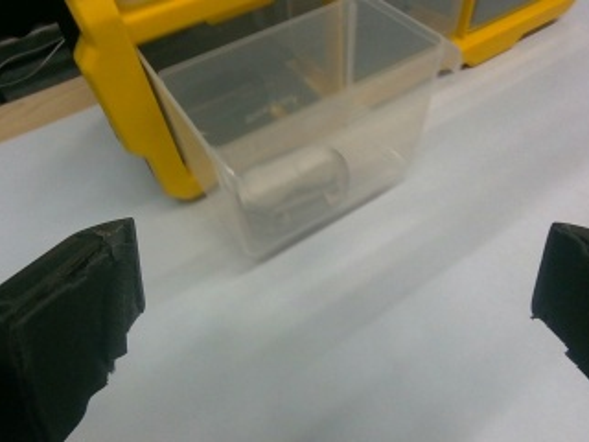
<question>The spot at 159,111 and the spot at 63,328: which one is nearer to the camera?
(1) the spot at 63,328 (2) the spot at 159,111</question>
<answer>(1) the spot at 63,328</answer>
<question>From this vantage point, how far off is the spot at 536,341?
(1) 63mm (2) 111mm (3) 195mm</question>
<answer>(3) 195mm</answer>
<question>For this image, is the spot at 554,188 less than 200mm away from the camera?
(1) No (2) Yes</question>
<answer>(1) No</answer>
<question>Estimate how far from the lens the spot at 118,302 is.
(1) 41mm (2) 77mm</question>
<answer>(2) 77mm</answer>
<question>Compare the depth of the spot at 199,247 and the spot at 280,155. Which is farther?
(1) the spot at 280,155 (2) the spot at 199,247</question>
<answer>(2) the spot at 199,247</answer>
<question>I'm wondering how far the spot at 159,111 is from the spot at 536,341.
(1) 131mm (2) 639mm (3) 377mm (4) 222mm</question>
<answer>(4) 222mm</answer>
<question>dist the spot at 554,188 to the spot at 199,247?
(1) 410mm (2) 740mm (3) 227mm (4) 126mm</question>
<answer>(3) 227mm</answer>
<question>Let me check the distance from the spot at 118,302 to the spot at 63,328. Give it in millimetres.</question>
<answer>14mm</answer>
